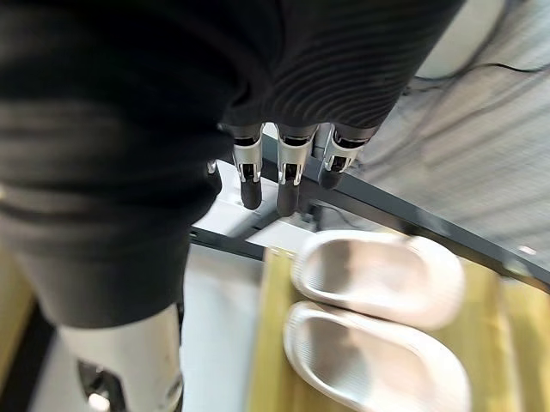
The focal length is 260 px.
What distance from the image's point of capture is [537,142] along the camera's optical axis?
1.834ft

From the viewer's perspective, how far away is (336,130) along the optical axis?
4.38 inches

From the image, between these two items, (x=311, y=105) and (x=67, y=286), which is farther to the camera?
(x=311, y=105)

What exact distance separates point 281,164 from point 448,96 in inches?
34.60

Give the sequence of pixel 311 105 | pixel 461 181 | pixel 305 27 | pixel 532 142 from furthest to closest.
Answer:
pixel 461 181, pixel 532 142, pixel 311 105, pixel 305 27

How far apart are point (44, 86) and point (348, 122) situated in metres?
0.076

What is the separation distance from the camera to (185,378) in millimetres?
372

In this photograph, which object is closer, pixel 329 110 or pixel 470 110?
pixel 329 110

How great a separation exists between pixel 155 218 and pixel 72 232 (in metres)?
0.013

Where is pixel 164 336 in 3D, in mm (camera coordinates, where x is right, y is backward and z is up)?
(-26, -64, -30)

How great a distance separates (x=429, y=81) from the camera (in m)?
0.848

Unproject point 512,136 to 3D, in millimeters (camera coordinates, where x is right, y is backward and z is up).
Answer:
(577, -606, 188)

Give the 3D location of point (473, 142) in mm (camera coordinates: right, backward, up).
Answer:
(536, -677, 190)

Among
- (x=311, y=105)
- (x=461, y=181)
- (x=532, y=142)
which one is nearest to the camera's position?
(x=311, y=105)

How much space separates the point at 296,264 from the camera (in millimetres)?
347

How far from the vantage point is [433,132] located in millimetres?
784

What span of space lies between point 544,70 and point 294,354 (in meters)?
0.837

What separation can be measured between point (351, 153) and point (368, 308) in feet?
0.678

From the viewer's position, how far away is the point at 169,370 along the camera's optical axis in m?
0.068

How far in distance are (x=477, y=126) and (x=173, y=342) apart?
2.891 ft

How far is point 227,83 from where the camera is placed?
1.88 inches

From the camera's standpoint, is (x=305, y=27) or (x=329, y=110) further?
(x=329, y=110)

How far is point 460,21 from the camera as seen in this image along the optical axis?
709 mm
